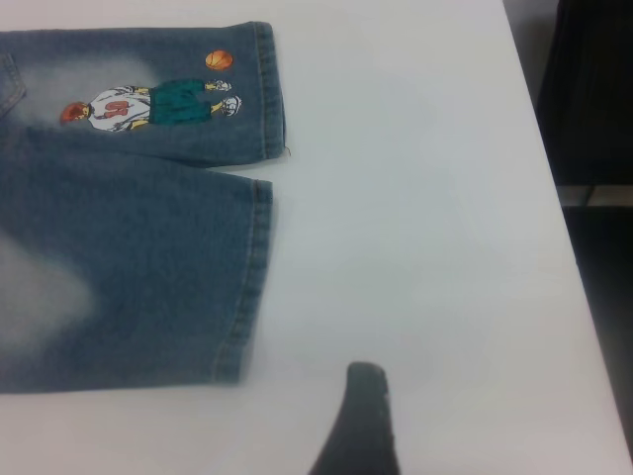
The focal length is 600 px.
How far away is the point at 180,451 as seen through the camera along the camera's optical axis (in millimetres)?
396

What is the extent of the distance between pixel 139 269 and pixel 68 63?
0.887 ft

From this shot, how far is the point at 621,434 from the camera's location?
386mm

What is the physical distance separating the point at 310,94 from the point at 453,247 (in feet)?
0.68

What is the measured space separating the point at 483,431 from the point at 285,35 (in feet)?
1.40

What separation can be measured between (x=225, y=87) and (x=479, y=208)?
26.6cm

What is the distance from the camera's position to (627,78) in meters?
0.71

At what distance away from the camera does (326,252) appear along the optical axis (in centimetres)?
47.1

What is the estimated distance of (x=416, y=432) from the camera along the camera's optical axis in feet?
1.29

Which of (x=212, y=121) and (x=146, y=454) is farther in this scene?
(x=212, y=121)

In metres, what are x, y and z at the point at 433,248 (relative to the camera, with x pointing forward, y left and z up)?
(0.468, -0.095, -0.005)

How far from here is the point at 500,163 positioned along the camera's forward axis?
0.51 m

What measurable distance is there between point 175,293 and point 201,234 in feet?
0.18

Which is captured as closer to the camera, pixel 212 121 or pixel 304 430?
pixel 304 430

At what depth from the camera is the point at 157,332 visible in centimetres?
44.0

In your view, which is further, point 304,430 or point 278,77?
point 278,77

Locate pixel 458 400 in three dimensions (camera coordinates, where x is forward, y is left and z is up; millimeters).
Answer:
(403, -98, -105)

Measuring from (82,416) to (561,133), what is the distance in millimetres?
670

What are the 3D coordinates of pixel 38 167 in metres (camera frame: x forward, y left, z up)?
(0.525, 0.236, 0.065)

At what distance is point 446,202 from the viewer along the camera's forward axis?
0.49m

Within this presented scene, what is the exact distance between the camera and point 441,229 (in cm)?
47.8
